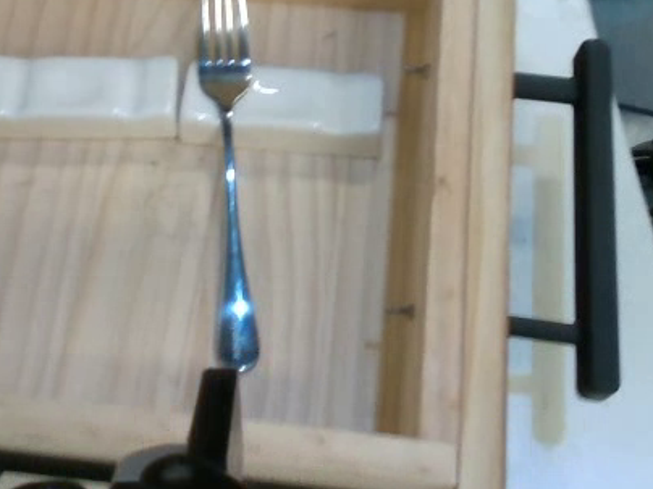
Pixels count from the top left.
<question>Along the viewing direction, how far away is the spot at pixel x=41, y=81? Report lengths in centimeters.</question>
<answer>49.8</answer>
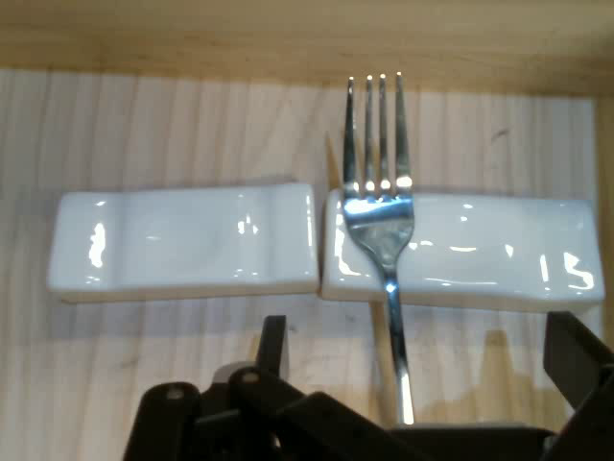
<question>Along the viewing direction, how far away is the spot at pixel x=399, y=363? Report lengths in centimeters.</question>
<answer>21.7</answer>
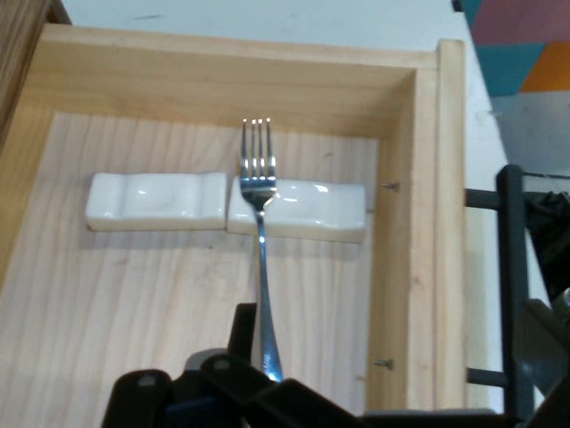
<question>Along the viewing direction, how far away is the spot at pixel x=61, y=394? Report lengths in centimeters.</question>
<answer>40.1</answer>
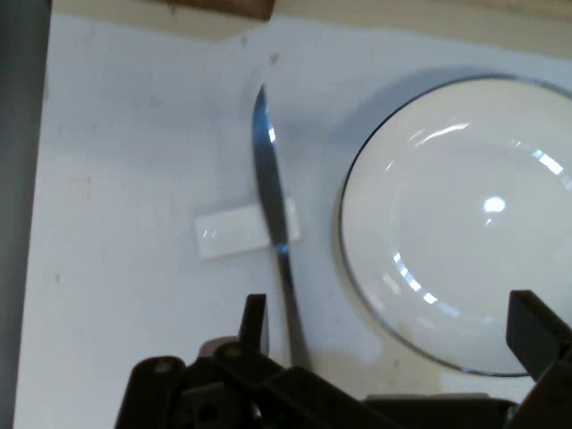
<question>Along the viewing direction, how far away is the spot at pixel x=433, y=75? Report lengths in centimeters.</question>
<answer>37.8</answer>
